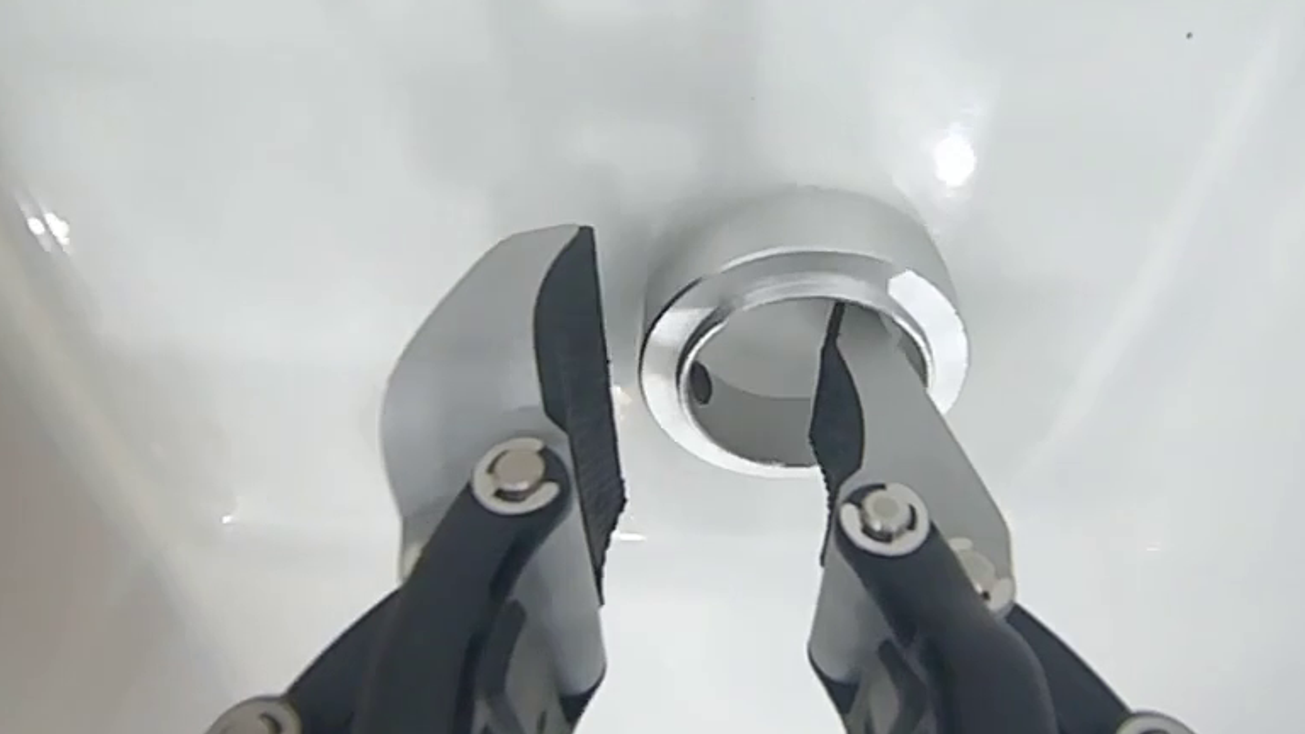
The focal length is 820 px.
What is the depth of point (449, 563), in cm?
7.9
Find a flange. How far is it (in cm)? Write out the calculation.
Pixel: (740, 303)
Endpoints: (644, 397), (942, 263)
Size in pixels = √((942 - 644)² + (397 - 263)²) = 327 px
True size ≈ 4.9 cm
Depth = focal length · true size / size in pixels = 820 · 4.9 / 327 = 12.3 cm
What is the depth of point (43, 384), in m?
0.14
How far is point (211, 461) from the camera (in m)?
0.16
